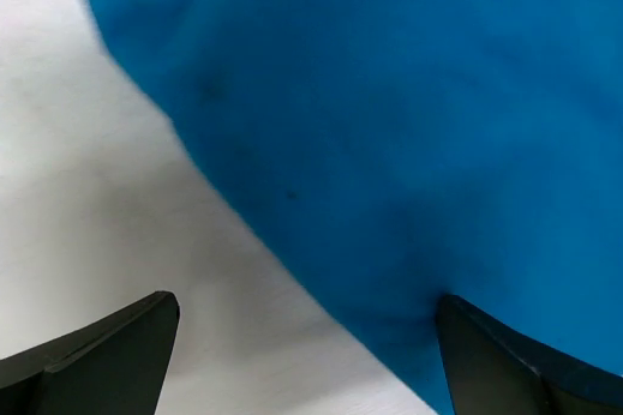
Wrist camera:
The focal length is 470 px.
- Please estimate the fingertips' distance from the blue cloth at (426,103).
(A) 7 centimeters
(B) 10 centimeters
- A
